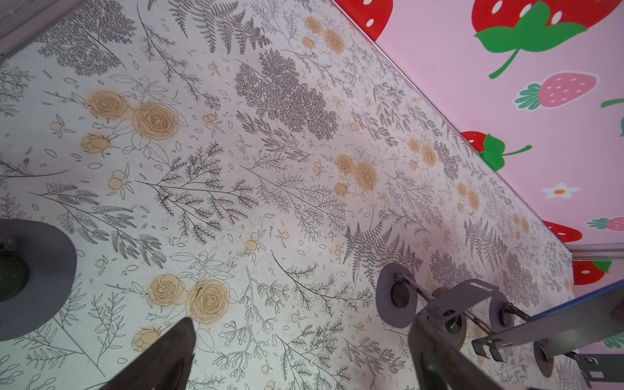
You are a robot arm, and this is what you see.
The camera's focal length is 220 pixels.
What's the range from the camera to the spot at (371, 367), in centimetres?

I'd estimate 28.5 cm.

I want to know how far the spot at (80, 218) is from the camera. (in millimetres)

190 mm from the camera.

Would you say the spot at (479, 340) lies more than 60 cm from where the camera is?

no

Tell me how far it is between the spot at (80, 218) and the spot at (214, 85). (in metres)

Estimated: 0.184 m.

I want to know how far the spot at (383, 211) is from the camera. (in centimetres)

It's about 34.5 cm away.

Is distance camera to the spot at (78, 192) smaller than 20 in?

yes

